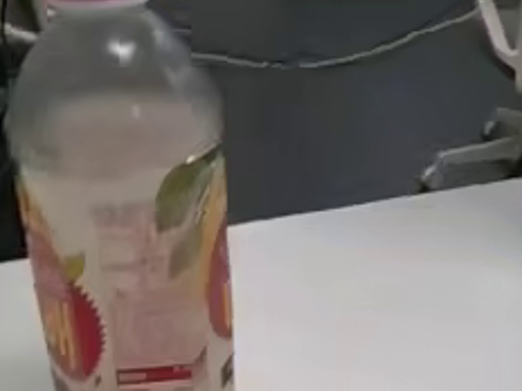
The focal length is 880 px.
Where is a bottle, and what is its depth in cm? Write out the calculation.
Pixel: (122, 241)
Edges: (22, 214), (226, 200)
Apparent span = √((226 − 22)² + (214 − 200)²) = 204 px
Physical span ≈ 6.5 cm
Distance from the camera = focal length × physical span ÷ apparent span = 880 × 6.5 ÷ 204 = 28.0 cm
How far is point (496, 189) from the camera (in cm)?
56.1
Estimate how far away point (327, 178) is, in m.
2.527
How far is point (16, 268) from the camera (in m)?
0.486
